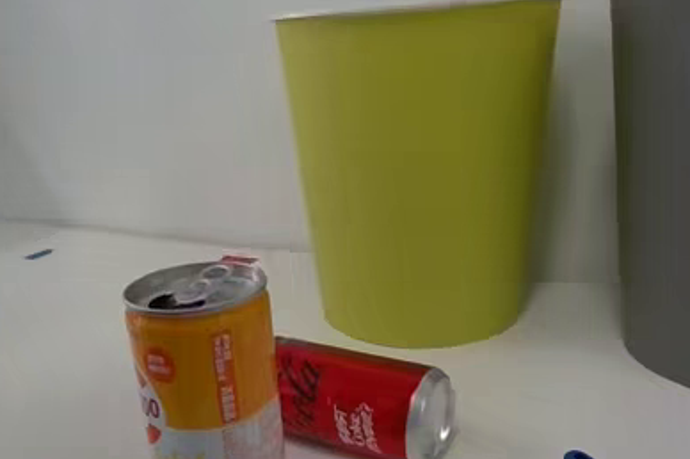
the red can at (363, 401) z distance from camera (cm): 34.5
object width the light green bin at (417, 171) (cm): 16.9
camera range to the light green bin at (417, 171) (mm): 444
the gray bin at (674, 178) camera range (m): 0.380
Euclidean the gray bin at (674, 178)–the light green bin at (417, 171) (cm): 14.7
